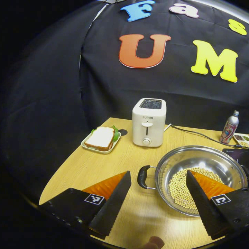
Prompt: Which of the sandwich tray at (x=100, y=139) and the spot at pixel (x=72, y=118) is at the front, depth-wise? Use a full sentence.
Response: Between the sandwich tray at (x=100, y=139) and the spot at pixel (x=72, y=118), the lens is nearest to the sandwich tray at (x=100, y=139).

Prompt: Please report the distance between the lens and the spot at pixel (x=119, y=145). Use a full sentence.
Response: Relative to the camera, the spot at pixel (x=119, y=145) sits at a depth of 431 mm.

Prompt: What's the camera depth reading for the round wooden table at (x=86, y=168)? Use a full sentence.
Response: The round wooden table at (x=86, y=168) lies at roughly 333 mm from the camera.

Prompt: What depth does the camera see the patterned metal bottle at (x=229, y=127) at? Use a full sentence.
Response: From the viewpoint of this photo, the patterned metal bottle at (x=229, y=127) is 319 mm away.

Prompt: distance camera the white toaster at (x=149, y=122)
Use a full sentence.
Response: The white toaster at (x=149, y=122) has a depth from the camera of 357 mm.

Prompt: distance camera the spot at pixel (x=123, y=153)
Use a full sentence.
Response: The camera is separated from the spot at pixel (x=123, y=153) by 391 mm.

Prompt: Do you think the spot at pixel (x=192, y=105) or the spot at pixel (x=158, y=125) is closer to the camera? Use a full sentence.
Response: Of the spot at pixel (x=192, y=105) and the spot at pixel (x=158, y=125), nearest the camera position is the spot at pixel (x=158, y=125).

